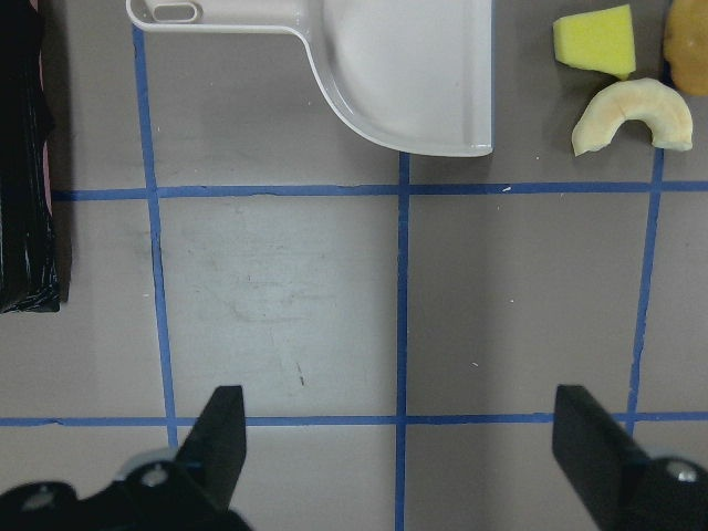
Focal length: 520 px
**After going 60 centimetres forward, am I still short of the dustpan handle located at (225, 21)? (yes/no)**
No.

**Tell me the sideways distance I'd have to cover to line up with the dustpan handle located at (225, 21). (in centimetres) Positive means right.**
-12.1

